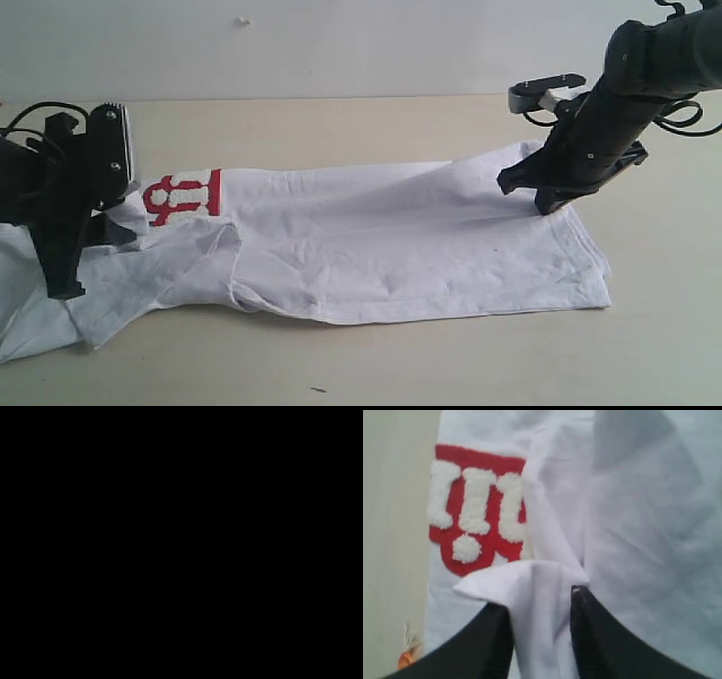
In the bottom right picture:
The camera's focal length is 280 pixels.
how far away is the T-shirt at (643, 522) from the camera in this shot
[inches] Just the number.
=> 5.0
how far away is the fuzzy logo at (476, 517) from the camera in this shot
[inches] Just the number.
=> 7.5
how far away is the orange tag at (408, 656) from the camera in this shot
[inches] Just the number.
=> 9.8
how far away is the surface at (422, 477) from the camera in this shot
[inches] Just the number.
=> 9.9
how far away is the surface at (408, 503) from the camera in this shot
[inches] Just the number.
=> 10.2
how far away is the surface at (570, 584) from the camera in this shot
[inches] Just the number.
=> 5.4
